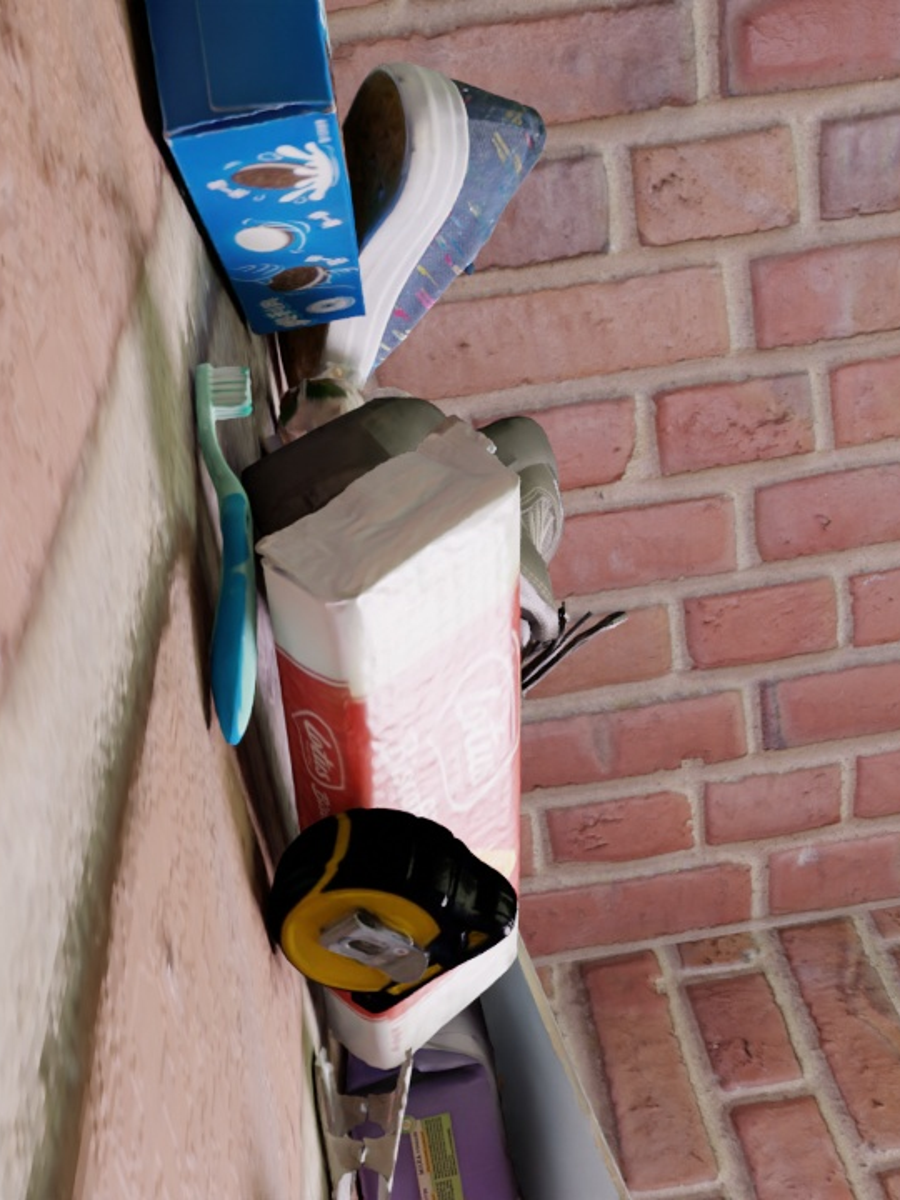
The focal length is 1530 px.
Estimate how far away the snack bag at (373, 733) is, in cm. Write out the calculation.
Opposite edges: (381, 461), (459, 1014)
Physical span ≈ 17.6 cm
Span in the image = sqrt((459 - 381)^2 + (1014 - 461)^2) = 558 px
Distance = focal length * physical span / span in the image = 1530 * 17.6 / 558 = 48.3 cm
